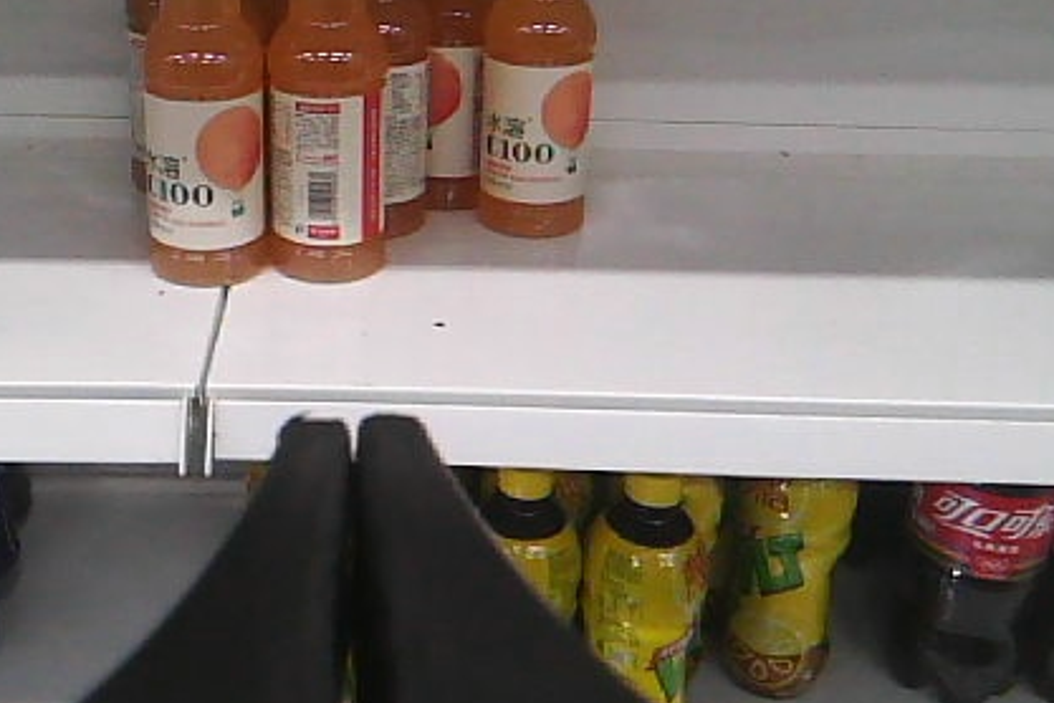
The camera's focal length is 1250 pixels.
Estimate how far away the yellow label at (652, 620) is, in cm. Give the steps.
Physical size ≈ 5.7 cm
Edge pixels: (584, 612), (692, 625)
Apparent size = sqrt((692 - 584)^2 + (625 - 612)^2) = 109 px
Distance = focal length * physical size / apparent size = 1250 * 5.7 / 109 = 65.4 cm
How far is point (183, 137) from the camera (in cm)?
63.6
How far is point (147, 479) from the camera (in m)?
0.995
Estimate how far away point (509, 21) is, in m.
0.701
